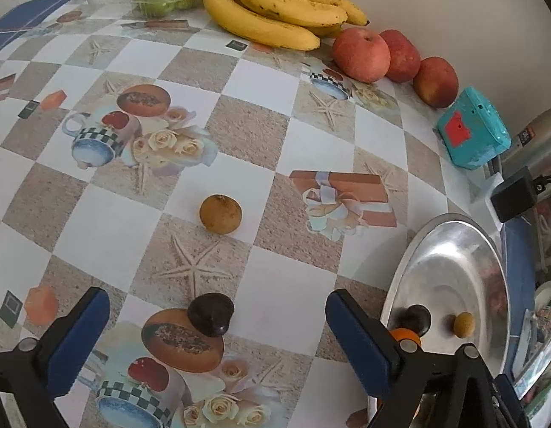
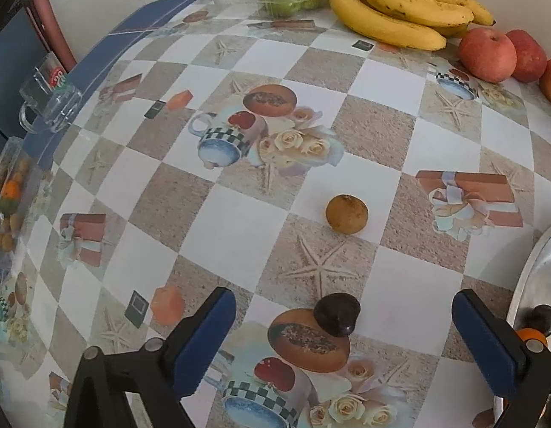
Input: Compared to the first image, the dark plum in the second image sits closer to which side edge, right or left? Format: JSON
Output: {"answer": "right"}
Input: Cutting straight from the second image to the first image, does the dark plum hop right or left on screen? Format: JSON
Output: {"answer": "left"}
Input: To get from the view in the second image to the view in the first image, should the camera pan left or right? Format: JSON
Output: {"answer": "right"}
